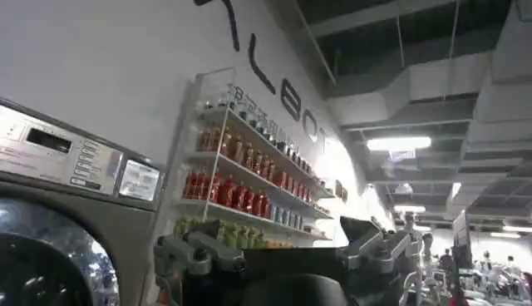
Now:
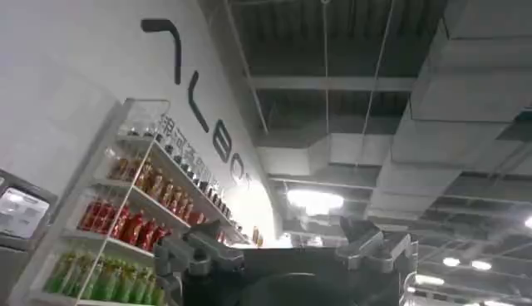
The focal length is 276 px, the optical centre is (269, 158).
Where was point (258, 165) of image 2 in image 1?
[331, 117]
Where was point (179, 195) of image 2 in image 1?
[261, 158]
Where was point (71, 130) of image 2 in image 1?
[158, 113]
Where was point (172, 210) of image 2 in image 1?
[257, 172]
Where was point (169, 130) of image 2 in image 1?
[239, 98]
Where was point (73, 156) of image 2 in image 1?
[165, 136]
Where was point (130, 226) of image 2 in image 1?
[223, 191]
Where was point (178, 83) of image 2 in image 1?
[238, 50]
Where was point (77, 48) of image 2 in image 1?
[146, 37]
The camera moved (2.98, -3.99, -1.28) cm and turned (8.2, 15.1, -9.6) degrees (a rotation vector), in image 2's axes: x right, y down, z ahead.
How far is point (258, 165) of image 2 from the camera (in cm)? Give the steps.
In image 1: (331, 117)
Lens distortion: small
With the camera's turn undone = (331, 117) rotated by (-8.2, -15.1, 9.6) degrees = (260, 162)
Disparity in y = 162 - 165 = -3 px, too small to triangulate
Estimated depth ≈ 595.7 cm
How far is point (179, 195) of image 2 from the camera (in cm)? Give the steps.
In image 1: (261, 158)
Lens distortion: small
With the camera's turn undone = (261, 158) rotated by (-8.2, -15.1, 9.6) degrees = (182, 191)
Disparity in y = 191 - 195 = -4 px, too small to triangulate
Estimated depth ≈ 235.7 cm
